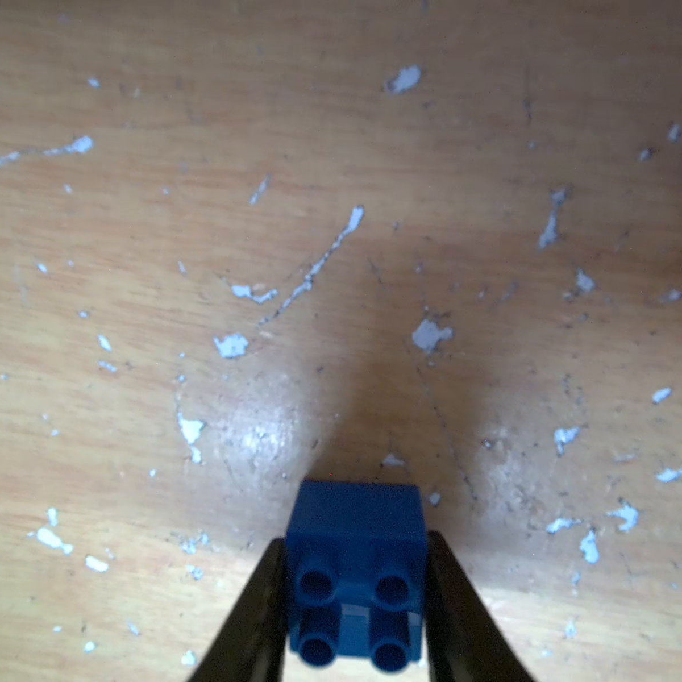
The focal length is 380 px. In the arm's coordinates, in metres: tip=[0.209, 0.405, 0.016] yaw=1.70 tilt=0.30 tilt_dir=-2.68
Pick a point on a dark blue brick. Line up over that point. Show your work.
Dark blue brick: pixel (357, 566)
Spot straight below the gripper: (346, 556)
Error right in the image ≈ 0.004 m
Error up in the image ≈ 0.007 m, ignoring height (the point only appears below the landing spot because of the viewpoint)
Image right, in the arm's axes = (cos(yaw), sin(yaw)) = (cos(1.70), sin(1.70)) = (-0.129, 0.992)
Image up, in the arm's axes = (-sin(yaw), cos(yaw)) = (-0.992, -0.129)
Move = error right * image right + error up * image up = 0.004 * (-0.129, 0.992) + 0.007 * (-0.992, -0.129) = (-0.007, 0.003) m
Goal = tip + move = (0.209, 0.405) + (-0.007, 0.003) = (0.202, 0.408) m
Distance to move = sqrt((-0.007)^2 + 0.003^2) = 0.008 m
Already lined up (within 0.02 m)? 0.008 < 0.02, so yes
